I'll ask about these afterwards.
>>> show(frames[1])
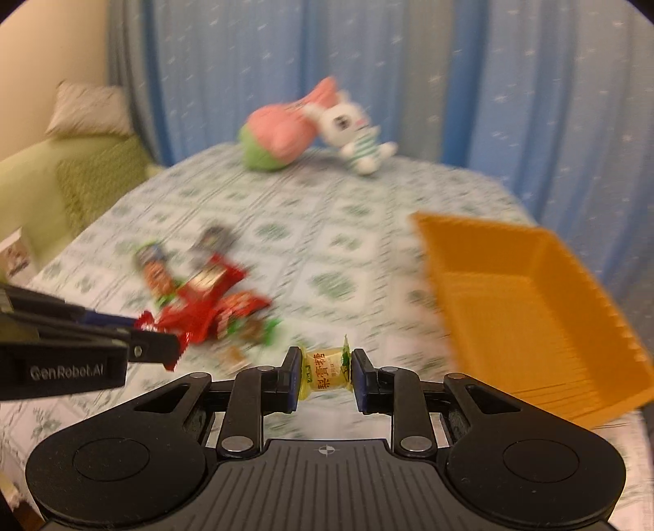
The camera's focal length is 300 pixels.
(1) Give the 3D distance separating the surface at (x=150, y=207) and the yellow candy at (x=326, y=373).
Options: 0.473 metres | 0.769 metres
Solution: 0.473 metres
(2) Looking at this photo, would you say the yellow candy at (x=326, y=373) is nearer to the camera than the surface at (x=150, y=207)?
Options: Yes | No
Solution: Yes
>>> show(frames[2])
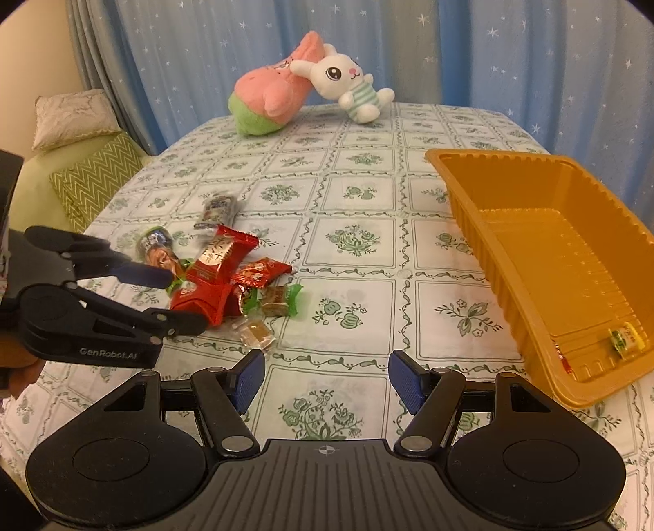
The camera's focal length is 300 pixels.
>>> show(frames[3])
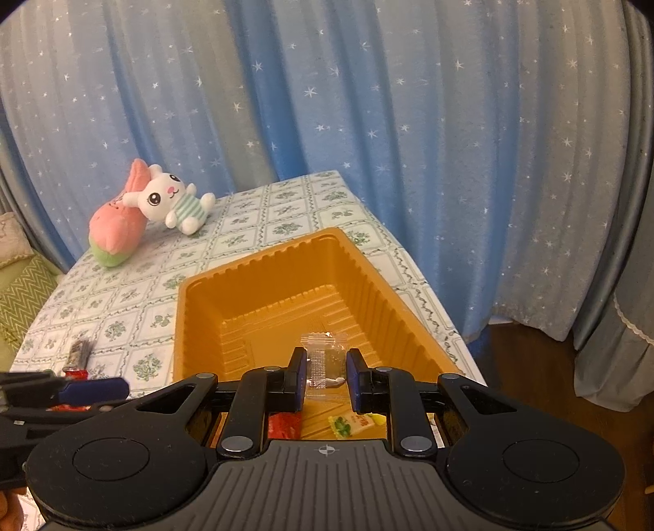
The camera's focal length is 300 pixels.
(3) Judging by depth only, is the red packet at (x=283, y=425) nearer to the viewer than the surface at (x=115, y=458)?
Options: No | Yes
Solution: No
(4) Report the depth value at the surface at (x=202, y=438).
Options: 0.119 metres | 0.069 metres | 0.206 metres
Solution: 0.069 metres
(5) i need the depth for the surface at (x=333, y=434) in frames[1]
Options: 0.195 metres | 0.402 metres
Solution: 0.195 metres
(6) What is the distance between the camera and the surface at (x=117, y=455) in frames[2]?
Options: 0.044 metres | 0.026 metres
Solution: 0.044 metres
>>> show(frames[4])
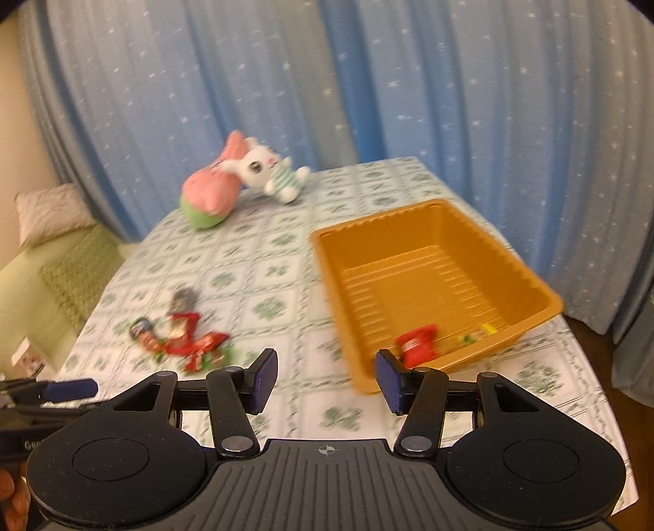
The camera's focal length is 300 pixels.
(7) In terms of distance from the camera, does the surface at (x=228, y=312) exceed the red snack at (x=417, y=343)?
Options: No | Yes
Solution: Yes
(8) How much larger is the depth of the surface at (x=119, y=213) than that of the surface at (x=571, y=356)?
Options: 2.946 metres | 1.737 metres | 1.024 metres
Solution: 1.024 metres
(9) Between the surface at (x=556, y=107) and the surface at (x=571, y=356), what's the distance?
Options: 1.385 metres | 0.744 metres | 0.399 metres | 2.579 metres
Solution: 0.744 metres
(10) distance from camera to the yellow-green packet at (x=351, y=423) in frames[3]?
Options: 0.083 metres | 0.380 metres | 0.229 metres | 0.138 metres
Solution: 0.229 metres
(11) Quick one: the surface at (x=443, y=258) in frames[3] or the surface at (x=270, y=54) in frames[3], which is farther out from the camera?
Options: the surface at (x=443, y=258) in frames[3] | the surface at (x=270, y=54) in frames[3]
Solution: the surface at (x=443, y=258) in frames[3]
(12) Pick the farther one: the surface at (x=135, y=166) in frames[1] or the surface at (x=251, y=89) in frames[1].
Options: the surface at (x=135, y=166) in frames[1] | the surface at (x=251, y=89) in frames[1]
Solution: the surface at (x=135, y=166) in frames[1]
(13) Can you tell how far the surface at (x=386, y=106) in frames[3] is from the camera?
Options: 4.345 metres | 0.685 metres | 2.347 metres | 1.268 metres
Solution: 0.685 metres
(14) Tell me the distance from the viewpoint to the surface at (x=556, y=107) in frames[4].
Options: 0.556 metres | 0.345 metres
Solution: 0.556 metres
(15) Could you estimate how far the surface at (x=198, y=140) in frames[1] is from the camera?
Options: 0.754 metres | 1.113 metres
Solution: 1.113 metres
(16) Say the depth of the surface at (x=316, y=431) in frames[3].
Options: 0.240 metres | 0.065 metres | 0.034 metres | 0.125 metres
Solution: 0.240 metres
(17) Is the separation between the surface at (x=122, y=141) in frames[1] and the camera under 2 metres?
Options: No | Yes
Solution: Yes
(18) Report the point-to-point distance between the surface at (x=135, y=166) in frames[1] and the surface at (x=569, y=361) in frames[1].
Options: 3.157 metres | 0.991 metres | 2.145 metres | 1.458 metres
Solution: 1.458 metres
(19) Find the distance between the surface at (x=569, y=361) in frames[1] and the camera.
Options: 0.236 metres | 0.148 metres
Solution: 0.236 metres
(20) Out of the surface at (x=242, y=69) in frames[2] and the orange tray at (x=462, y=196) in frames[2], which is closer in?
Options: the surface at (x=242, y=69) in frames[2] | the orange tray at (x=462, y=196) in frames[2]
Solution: the orange tray at (x=462, y=196) in frames[2]
